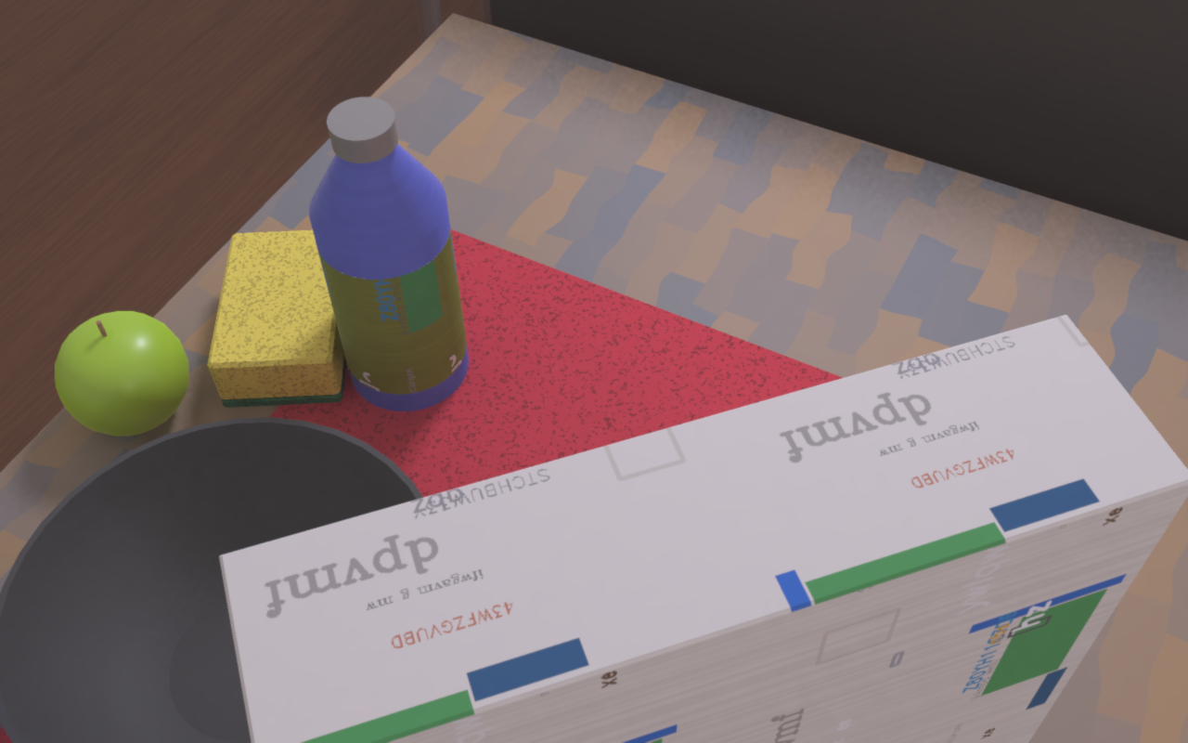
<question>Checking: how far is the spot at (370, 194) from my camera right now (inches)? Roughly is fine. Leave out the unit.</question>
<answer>22</answer>
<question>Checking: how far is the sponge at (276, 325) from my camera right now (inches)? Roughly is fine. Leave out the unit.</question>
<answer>26</answer>
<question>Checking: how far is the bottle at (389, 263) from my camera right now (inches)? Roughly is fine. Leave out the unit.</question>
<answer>23</answer>
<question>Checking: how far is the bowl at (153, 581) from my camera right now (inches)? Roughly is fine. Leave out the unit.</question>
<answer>23</answer>
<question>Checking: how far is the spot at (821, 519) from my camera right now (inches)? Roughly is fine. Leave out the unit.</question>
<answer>11</answer>
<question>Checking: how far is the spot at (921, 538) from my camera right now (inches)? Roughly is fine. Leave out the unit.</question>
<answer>11</answer>
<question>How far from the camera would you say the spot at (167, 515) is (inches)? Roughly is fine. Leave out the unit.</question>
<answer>23</answer>
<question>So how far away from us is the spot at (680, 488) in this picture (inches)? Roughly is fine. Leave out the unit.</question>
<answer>11</answer>
